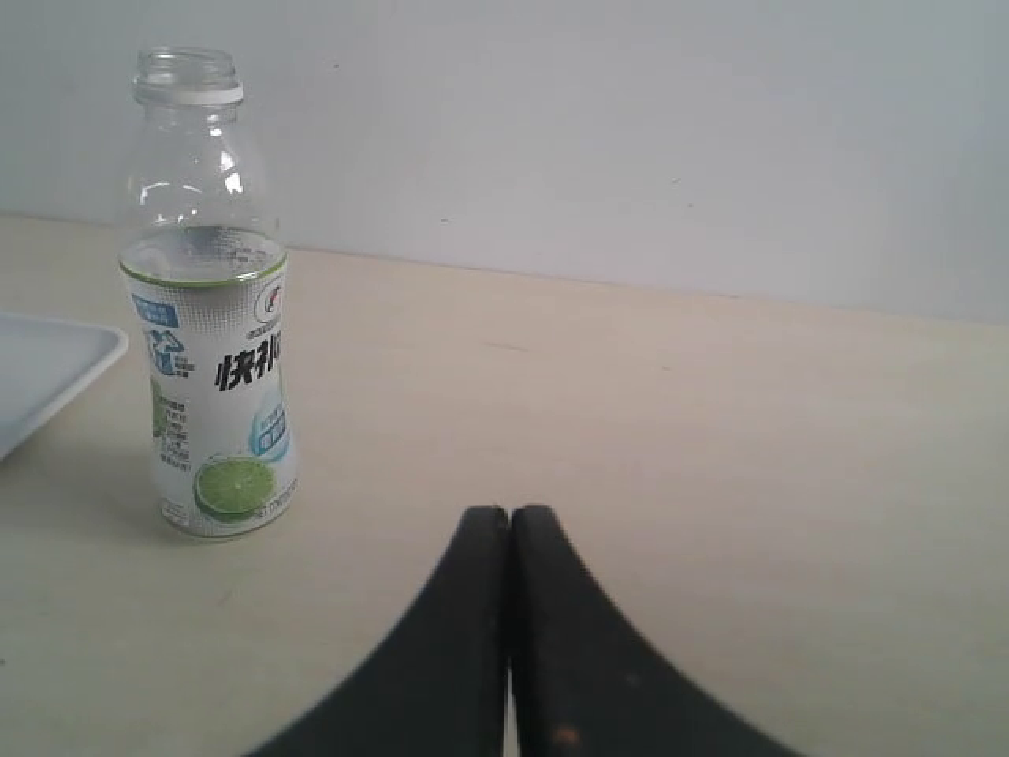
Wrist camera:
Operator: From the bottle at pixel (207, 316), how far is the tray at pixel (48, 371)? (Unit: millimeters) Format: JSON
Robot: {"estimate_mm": 244}
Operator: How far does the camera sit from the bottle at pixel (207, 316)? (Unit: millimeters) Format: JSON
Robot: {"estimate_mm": 332}
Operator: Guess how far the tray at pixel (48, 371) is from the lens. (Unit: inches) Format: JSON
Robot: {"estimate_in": 20}
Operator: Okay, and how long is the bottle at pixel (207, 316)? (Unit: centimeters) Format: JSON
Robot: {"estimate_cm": 22}
